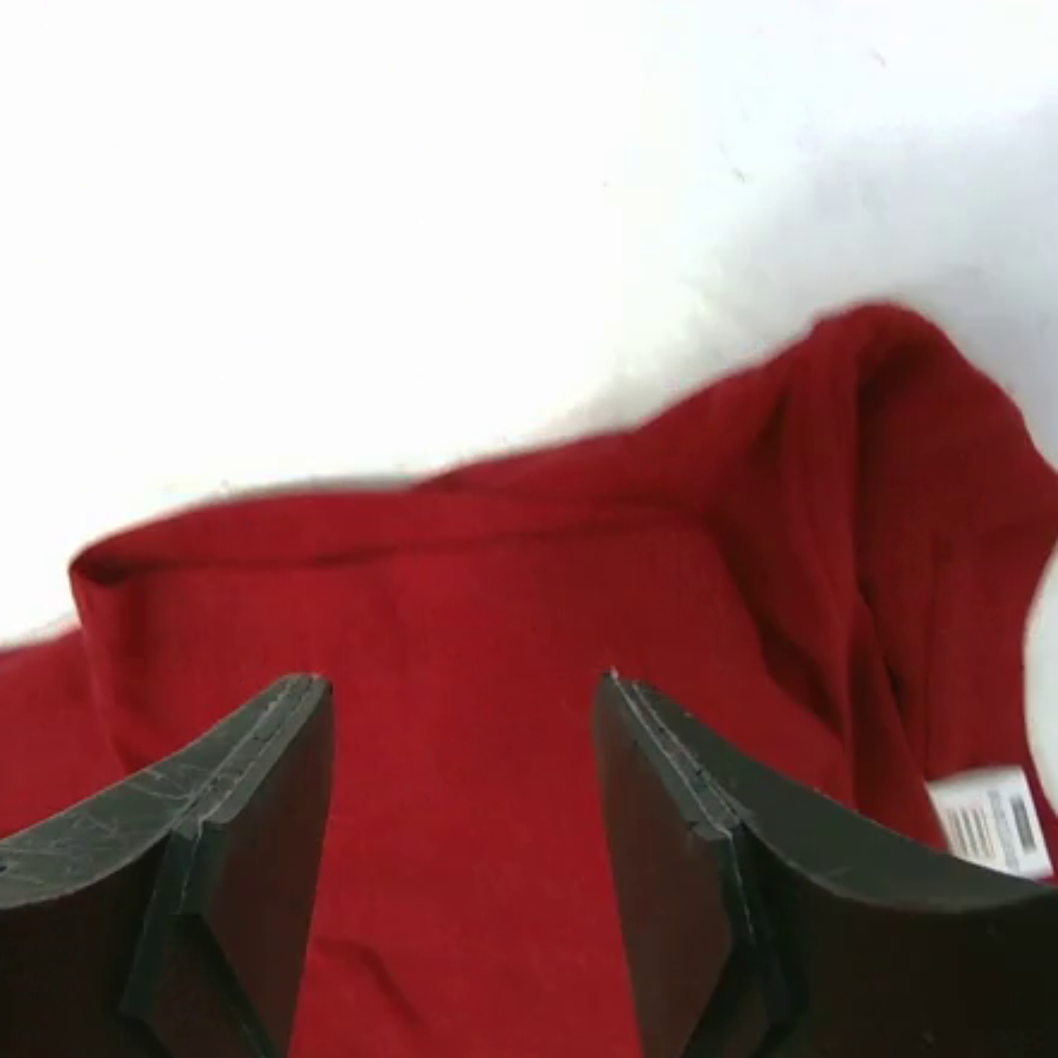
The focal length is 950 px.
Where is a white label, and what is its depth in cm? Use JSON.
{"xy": [987, 815], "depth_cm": 21.0}
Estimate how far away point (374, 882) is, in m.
0.247
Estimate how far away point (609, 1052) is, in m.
0.260
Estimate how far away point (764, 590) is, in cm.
20.1
